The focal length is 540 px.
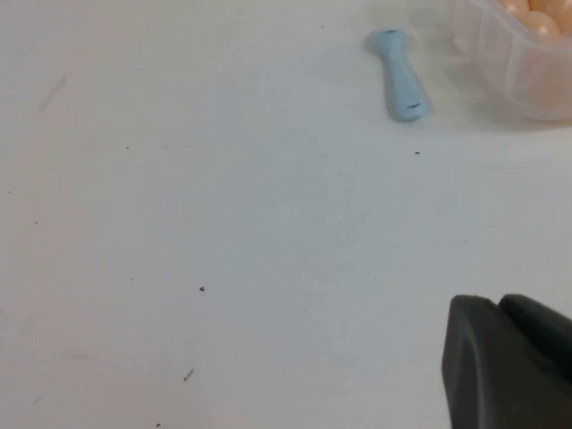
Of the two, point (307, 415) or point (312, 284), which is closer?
point (307, 415)

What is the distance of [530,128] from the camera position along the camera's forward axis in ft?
1.222

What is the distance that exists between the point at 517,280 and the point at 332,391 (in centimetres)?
11.2

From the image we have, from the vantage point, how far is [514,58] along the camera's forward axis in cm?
35.0

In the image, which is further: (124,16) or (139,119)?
(124,16)

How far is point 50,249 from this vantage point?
13.08 inches

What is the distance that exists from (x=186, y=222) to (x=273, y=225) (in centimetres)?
5.6

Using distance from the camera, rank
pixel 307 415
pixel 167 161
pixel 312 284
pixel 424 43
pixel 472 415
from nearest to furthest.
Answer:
pixel 472 415
pixel 307 415
pixel 312 284
pixel 167 161
pixel 424 43

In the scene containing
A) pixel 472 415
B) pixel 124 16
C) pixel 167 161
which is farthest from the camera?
pixel 124 16

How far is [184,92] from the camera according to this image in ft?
1.512

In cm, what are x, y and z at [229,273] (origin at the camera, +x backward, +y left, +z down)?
(-30.2, 3.3, 3.0)

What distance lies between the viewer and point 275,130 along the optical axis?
15.95 inches

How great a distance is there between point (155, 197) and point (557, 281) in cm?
24.2

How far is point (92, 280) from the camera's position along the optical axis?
1.016 ft

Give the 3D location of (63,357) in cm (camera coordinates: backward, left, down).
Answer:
(-27.2, 11.2, 6.9)

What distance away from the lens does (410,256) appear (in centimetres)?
29.7

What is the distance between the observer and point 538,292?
0.270 meters

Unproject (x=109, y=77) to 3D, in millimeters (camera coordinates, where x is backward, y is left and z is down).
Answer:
(-494, 161, -129)

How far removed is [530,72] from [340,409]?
0.240 metres

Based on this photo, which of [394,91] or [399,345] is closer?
[399,345]

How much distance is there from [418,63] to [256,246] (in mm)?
242

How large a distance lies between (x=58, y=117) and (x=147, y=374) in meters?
0.272

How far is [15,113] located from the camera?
459 millimetres
